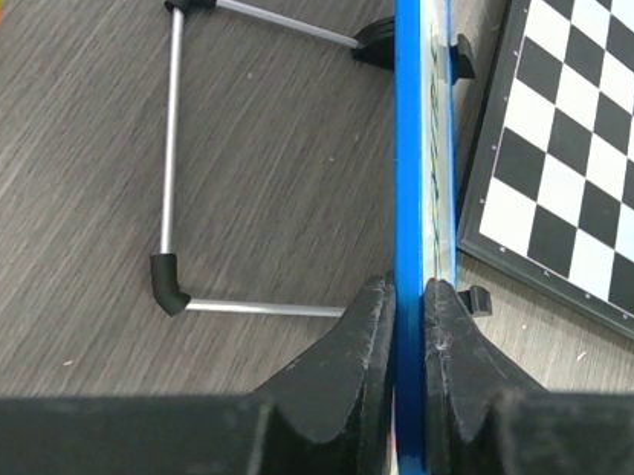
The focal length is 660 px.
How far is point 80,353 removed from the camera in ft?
0.908

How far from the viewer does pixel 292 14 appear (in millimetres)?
352

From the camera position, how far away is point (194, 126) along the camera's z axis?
316 mm

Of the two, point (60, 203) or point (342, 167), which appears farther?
point (342, 167)

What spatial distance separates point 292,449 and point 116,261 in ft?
0.857

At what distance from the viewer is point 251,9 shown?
337 millimetres

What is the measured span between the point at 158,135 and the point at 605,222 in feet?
0.909

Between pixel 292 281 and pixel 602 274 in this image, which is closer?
pixel 292 281

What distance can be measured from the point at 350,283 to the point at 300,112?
0.091 meters

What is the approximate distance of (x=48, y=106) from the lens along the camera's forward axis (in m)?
0.289

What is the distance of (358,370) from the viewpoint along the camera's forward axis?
3.57 inches

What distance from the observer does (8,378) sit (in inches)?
10.41

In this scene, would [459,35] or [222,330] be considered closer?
[222,330]

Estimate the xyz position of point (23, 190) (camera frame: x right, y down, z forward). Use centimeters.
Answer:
(-11.4, -1.9, 27.9)

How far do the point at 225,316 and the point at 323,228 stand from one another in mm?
66

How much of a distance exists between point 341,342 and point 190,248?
0.690 feet

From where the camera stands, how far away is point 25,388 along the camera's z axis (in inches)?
10.48

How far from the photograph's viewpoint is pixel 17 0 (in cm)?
29.2

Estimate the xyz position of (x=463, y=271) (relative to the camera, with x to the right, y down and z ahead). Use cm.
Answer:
(8.3, 1.9, 36.6)

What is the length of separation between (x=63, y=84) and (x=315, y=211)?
125mm

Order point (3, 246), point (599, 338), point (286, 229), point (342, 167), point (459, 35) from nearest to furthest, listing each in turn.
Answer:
point (3, 246)
point (286, 229)
point (342, 167)
point (459, 35)
point (599, 338)

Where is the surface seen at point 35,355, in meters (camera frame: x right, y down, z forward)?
(-0.105, 0.044, 0.270)

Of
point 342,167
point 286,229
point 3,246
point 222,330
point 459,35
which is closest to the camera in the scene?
point 3,246
